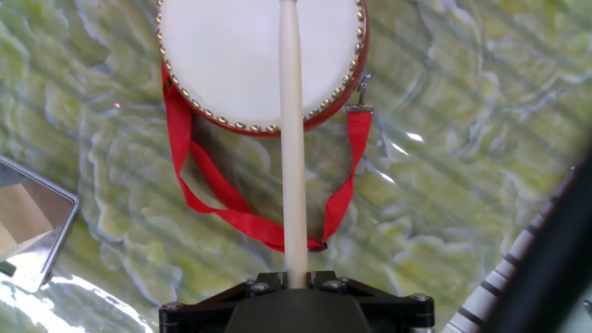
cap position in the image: not in view
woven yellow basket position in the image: not visible
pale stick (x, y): [291, 139]
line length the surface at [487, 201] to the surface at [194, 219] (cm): 32.1
